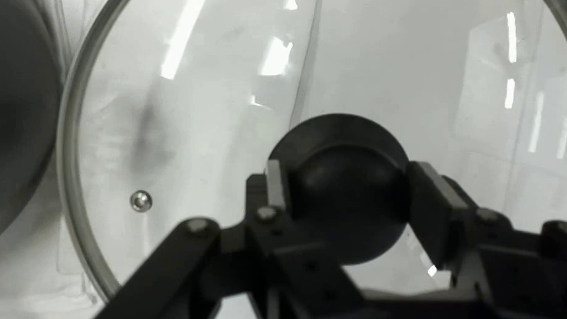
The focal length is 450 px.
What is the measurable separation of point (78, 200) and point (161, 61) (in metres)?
0.119

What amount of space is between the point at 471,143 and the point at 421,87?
5.2 centimetres

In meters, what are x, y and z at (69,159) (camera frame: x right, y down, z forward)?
(-0.098, 0.000, 0.202)

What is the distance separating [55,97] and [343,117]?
0.190 meters

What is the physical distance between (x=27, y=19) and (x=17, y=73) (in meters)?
0.046

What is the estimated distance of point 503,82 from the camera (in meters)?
0.306

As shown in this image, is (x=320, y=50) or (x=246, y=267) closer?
(x=246, y=267)

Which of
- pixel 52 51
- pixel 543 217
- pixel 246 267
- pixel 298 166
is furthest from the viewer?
pixel 543 217

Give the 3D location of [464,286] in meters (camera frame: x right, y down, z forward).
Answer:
(0.043, 0.030, 0.111)

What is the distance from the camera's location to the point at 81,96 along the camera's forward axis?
0.657 feet

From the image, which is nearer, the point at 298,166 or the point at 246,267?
the point at 246,267

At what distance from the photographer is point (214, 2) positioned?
28.6 cm

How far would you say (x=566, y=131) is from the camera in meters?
0.313

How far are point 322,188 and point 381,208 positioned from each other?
22mm

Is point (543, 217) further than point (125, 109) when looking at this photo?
Yes

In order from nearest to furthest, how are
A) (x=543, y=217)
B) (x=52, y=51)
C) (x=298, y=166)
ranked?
(x=298, y=166) → (x=52, y=51) → (x=543, y=217)

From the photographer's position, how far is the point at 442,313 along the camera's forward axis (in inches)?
3.78

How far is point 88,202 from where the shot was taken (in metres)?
0.303

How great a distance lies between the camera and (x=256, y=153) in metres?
0.305

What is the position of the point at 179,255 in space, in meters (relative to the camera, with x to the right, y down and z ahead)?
(-0.025, 0.023, 0.108)

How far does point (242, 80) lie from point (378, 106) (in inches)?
3.64

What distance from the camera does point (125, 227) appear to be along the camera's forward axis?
308 millimetres

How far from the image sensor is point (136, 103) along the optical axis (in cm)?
29.4
